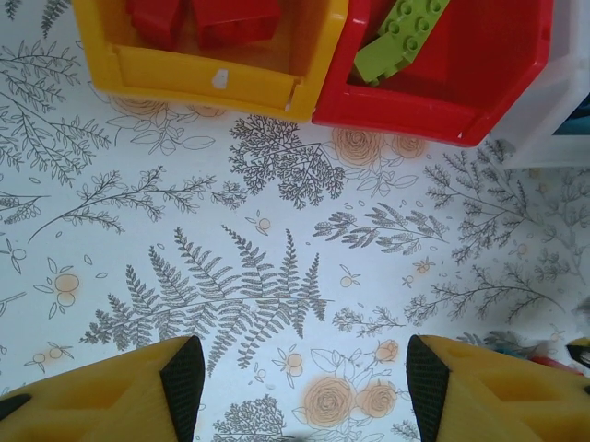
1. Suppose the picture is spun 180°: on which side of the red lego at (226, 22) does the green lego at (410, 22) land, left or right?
Left
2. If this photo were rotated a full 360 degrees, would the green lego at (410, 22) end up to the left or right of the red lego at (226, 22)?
Right
